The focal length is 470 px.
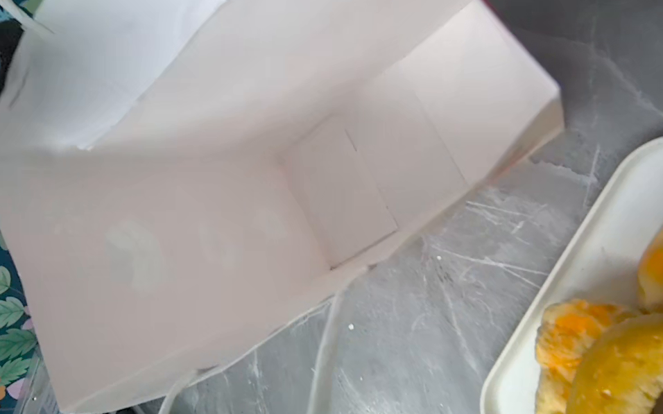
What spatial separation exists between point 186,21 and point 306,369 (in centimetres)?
31.8

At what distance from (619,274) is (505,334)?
7.9cm

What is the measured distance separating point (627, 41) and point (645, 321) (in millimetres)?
184

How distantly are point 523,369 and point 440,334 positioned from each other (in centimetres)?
6.1

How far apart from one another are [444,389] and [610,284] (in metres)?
0.130

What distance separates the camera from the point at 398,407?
14.55 inches

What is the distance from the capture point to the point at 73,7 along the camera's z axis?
0.529 ft

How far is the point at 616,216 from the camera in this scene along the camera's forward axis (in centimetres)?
30.9

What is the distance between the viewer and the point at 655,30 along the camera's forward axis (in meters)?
0.317

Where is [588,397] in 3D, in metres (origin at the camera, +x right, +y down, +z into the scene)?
(0.122, 0.086, 0.233)

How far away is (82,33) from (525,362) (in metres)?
0.316

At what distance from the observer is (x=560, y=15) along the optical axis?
13.66 inches

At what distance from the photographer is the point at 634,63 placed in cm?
32.0

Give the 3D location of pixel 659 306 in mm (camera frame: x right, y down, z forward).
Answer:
(170, 49, 257)

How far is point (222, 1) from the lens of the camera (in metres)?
0.169

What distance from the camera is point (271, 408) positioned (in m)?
0.432

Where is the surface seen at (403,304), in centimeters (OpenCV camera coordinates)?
(5.6, 7.3, 37.9)

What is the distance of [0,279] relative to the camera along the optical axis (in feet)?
1.950
